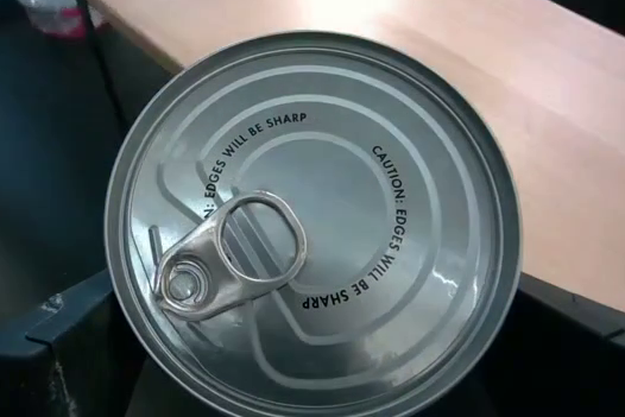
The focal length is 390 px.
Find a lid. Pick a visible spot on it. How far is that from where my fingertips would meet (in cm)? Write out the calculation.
Where the fingertips would meet: pixel (311, 267), depth ≈ 10.9 cm
Lid: pixel (308, 125), depth ≈ 9.0 cm
Ahead = object depth − fingertip depth = 9.0 − 10.9 = -1.9 cm
Right of the fingertips ≈ -0.3 cm
Down from the fingertips ≈ -3.6 cm
Total distance = √(ahead² + right² + down²) = √((-1.9)² + (-0.3)² + (-3.6)²) = 4.1 cm
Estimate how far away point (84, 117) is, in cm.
34.5
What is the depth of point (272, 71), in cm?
9.2
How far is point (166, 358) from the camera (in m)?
0.07
